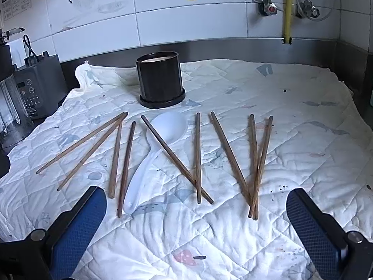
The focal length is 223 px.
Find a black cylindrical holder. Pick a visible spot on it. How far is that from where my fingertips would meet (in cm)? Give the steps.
Where the fingertips would meet: pixel (197, 184), depth ≈ 12.9 cm
Black cylindrical holder: pixel (160, 80), depth ≈ 48.4 cm
Forward = object depth - fingertip depth = 48.4 - 12.9 = 35.5 cm
Right of the fingertips ≈ -7.8 cm
Down from the fingertips ≈ -13.1 cm
Straight-line distance = √(forward² + right² + down²) = √(35.5² + (-7.8)² + (-13.1)²) = 38.6 cm
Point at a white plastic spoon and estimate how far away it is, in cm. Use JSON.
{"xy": [154, 152], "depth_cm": 35.8}
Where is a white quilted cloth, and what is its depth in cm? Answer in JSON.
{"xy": [321, 142], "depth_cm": 33.6}
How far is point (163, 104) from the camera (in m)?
0.508
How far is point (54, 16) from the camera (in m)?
0.599
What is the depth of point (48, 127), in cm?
48.4
